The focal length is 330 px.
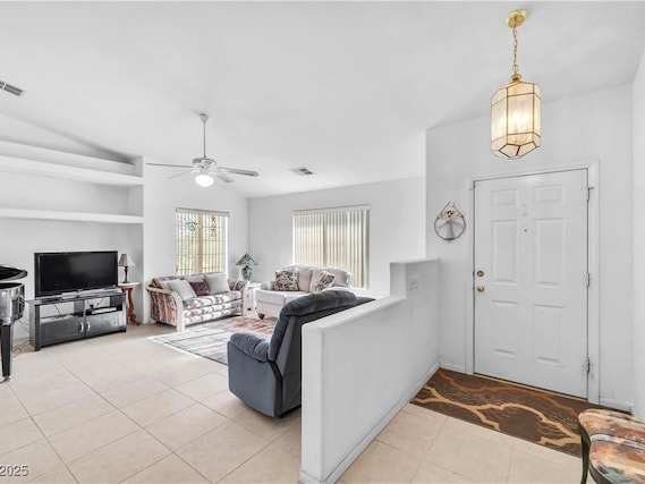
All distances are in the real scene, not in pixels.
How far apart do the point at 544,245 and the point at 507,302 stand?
0.65 m

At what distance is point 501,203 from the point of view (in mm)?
3291

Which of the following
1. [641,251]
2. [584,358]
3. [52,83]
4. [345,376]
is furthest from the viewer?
[52,83]

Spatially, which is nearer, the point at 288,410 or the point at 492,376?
the point at 288,410

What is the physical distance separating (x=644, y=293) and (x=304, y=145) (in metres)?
3.97

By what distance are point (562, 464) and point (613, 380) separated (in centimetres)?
123

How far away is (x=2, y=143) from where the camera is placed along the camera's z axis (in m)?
4.48

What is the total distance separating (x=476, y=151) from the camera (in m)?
3.43

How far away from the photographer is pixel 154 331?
5.34 m

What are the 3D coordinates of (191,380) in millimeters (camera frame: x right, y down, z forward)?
(-1378, 1450, 3444)

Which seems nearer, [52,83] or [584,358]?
[584,358]

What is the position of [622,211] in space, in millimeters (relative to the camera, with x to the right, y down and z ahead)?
(2558, -262, 2745)

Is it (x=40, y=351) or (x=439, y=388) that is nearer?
(x=439, y=388)

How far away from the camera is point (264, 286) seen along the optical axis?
21.5 ft

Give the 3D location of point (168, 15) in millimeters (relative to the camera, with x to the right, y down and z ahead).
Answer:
(-1178, -1736, 2513)

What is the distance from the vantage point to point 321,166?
5.47m

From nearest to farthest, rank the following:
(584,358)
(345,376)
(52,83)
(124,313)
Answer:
(345,376), (584,358), (52,83), (124,313)

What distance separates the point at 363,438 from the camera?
2239 mm

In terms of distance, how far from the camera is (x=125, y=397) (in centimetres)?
306

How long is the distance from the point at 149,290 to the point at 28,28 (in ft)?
13.1

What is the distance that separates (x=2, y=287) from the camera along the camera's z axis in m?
3.26

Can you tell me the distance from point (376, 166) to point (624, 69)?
121 inches

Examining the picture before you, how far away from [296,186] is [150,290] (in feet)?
10.9
